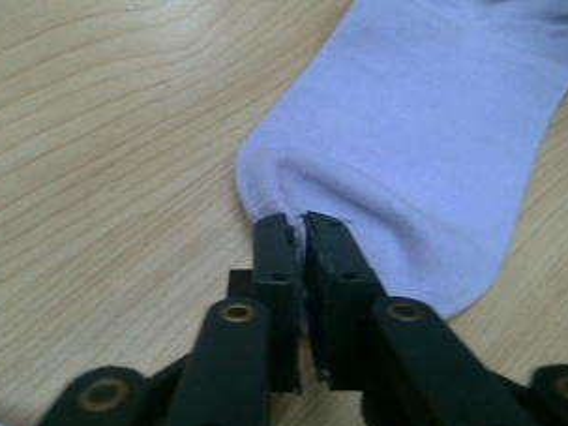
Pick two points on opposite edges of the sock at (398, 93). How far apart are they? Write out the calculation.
Real size ≈ 7.6 cm
Edge pixels: (320, 55), (534, 160)
Size in the image = √((534 − 320)² + (160 − 55)²) = 238 px
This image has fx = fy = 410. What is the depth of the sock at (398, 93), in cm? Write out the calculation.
Depth = focal length × real size ÷ size in the image = 410 × 7.6 ÷ 238 = 13.1 cm
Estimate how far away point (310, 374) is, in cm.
9.5
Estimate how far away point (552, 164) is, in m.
0.134
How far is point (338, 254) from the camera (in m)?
0.081
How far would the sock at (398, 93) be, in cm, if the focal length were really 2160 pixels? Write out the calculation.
Depth = focal length × real size ÷ size in the image = 2160 × 7.6 ÷ 238 = 69.0 cm
